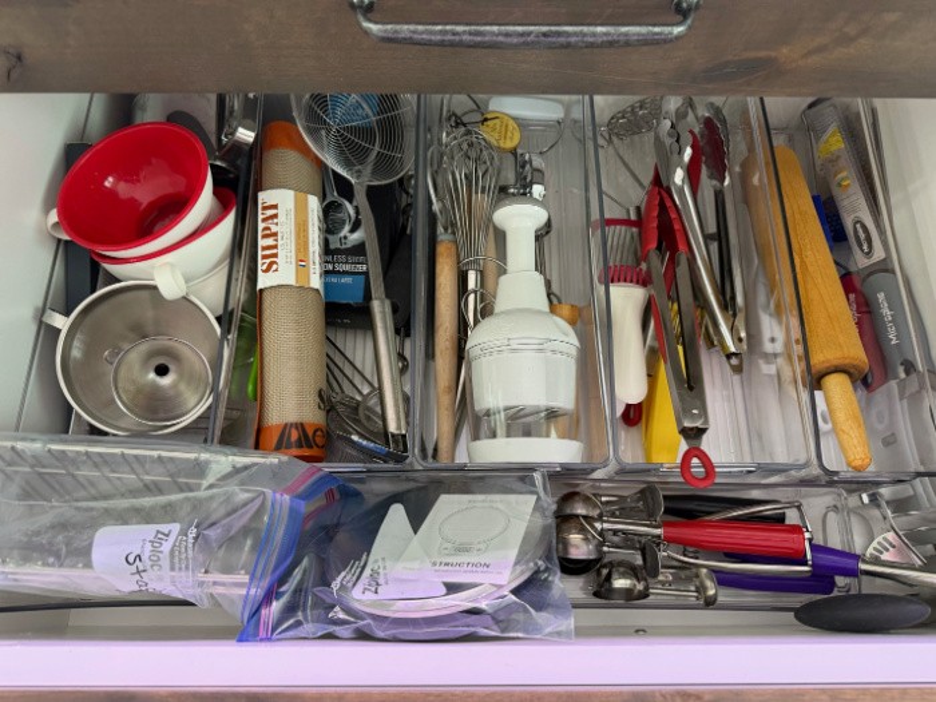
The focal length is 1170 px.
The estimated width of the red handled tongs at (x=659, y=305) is 3.5 centimetres.
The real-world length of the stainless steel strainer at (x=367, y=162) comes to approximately 34.5 centimetres.
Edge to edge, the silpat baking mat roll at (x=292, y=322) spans 5.5 centimetres.
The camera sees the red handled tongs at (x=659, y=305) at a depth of 101.2 centimetres.
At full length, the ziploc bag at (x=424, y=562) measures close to 22.5 centimetres.
